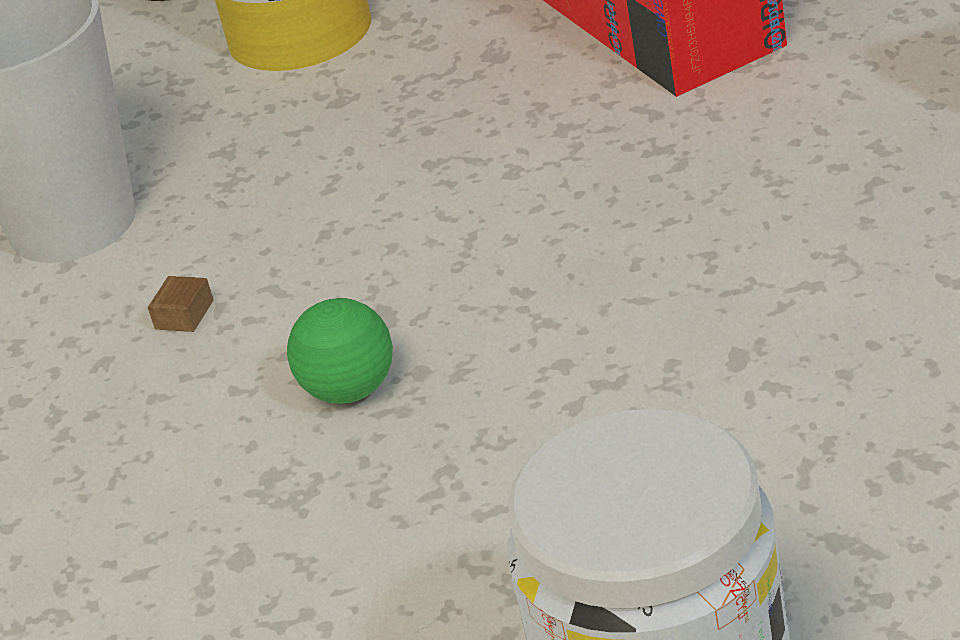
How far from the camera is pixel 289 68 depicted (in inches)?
44.74

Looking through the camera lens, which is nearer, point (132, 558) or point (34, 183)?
point (132, 558)

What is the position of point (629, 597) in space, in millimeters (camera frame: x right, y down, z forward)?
(44, 81, 659)

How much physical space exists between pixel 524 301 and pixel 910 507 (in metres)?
0.208

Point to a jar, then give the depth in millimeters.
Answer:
[645,534], 666 millimeters

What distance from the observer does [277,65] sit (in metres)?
1.136

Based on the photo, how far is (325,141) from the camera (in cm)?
107.8

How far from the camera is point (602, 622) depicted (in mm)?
666

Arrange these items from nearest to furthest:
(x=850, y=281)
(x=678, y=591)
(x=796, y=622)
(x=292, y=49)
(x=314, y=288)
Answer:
(x=678, y=591) < (x=796, y=622) < (x=850, y=281) < (x=314, y=288) < (x=292, y=49)

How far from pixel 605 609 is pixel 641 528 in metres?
0.026

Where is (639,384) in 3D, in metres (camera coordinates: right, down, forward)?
(0.063, 0.026, 0.893)

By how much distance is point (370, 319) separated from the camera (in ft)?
2.946

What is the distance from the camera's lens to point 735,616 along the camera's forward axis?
0.671 metres

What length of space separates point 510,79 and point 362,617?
1.184ft

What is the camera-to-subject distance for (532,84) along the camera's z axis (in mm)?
1086

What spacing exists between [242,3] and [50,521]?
0.334 meters

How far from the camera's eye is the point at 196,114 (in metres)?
1.119

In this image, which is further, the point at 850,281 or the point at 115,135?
the point at 115,135
